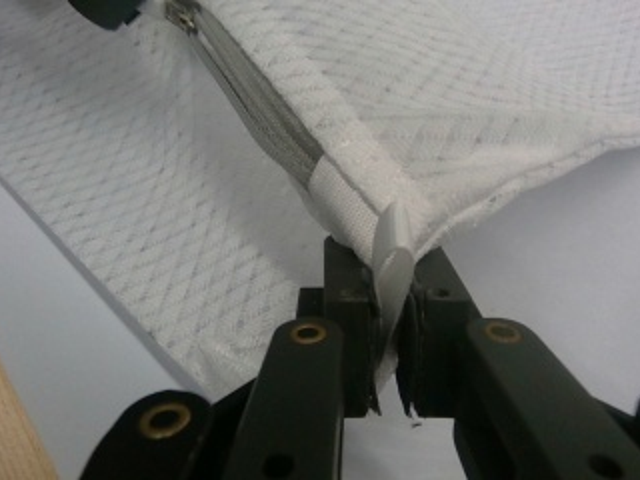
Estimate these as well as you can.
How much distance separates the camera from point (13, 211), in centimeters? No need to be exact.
16 cm
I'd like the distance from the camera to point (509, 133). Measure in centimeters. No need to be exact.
14 cm
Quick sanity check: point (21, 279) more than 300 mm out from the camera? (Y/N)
N
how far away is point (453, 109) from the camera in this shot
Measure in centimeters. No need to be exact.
15 cm
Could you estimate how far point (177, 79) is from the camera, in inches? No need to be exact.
7 in
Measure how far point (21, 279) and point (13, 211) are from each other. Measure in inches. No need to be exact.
1 in
